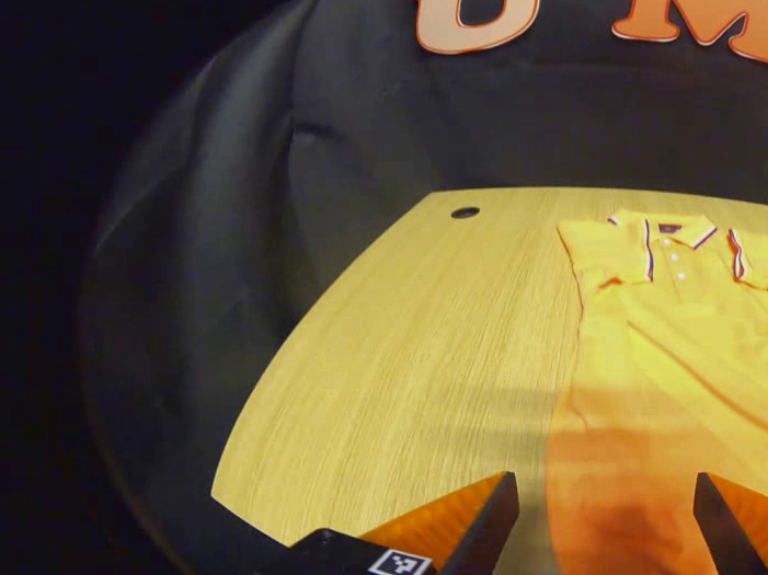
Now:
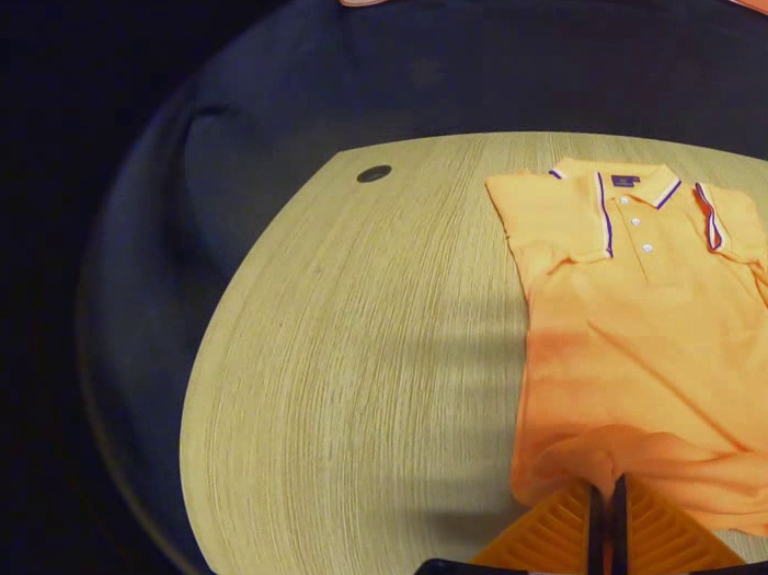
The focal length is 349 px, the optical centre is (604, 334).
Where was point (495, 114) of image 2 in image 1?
[565, 172]
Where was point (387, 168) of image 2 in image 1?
[476, 209]
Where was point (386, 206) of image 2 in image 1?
[476, 237]
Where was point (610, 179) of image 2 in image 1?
[657, 226]
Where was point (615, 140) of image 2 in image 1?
[664, 197]
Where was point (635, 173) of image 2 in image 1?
[678, 222]
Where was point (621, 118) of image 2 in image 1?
[670, 177]
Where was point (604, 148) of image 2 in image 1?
[655, 203]
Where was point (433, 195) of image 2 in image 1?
[513, 233]
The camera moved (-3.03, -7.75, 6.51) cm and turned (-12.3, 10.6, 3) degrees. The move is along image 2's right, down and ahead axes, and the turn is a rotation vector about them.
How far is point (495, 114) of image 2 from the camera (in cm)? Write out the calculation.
Match in image 1: (565, 172)
Lens distortion: too large to triangulate
Depth: about 47.0 cm
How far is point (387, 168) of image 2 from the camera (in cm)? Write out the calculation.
Match in image 1: (476, 209)
Lens distortion: too large to triangulate
Depth: about 41.1 cm
